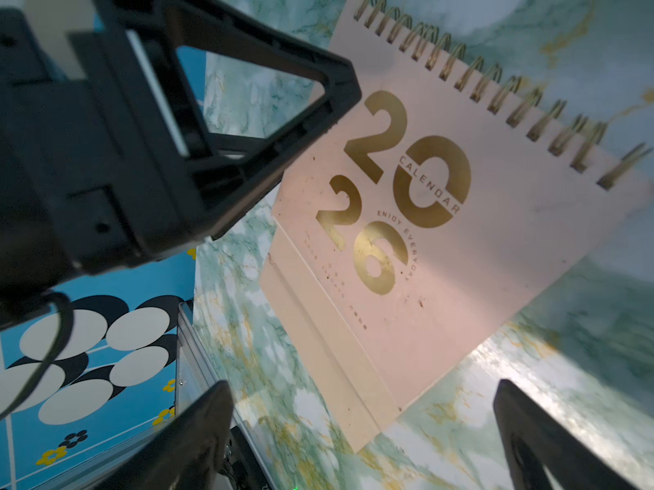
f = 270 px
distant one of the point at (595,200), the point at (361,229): point at (361,229)
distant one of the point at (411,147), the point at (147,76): point at (411,147)
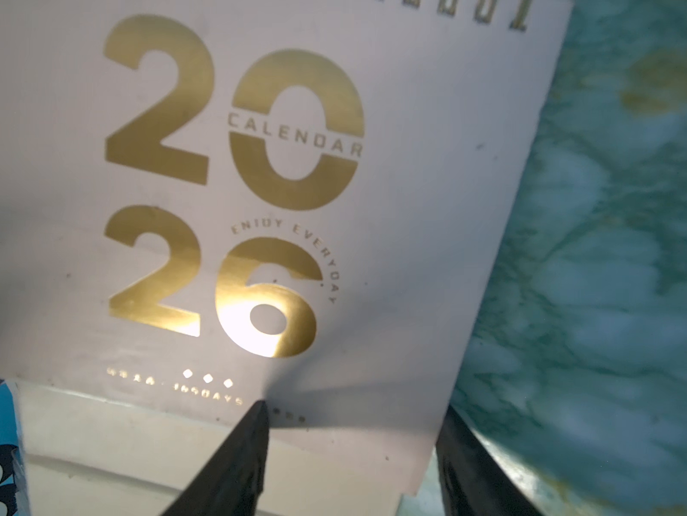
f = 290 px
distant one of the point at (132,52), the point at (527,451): point at (527,451)
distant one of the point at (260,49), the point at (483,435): point at (483,435)
